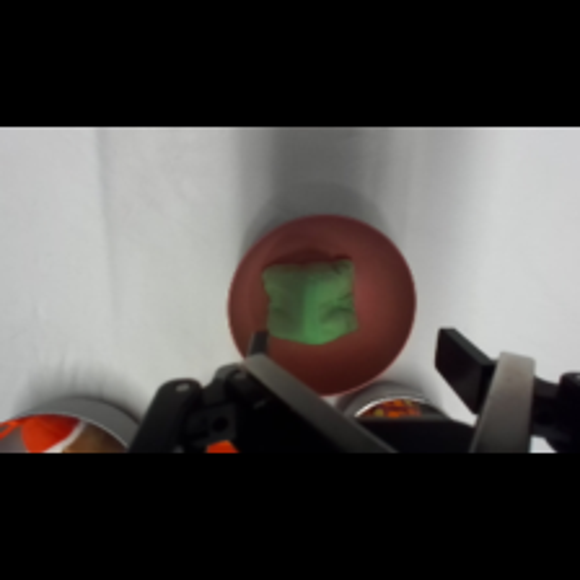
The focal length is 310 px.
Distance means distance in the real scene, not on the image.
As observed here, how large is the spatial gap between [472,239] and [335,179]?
16.4 cm

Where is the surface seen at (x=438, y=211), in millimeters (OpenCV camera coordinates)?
(157, -88, 333)

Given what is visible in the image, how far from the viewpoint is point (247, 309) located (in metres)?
0.311

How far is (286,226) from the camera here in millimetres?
273

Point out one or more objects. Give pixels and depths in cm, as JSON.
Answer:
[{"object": "green block", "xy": [309, 301], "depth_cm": 32.3}]

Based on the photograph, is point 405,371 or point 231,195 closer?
point 231,195

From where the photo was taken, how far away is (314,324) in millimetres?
327

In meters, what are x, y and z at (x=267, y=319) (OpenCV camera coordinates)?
(-0.025, 0.028, 0.334)

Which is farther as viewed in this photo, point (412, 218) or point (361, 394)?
point (361, 394)

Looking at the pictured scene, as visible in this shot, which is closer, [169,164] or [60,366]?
[169,164]

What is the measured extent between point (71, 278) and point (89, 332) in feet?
0.203

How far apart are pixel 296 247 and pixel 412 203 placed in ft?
0.433

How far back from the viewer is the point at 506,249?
345mm

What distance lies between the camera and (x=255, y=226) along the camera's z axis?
1.077 ft

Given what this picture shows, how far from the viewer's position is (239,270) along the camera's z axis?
0.281m

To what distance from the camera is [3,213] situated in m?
0.315

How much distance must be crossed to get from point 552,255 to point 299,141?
306 mm

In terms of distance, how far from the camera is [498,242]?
0.343 m
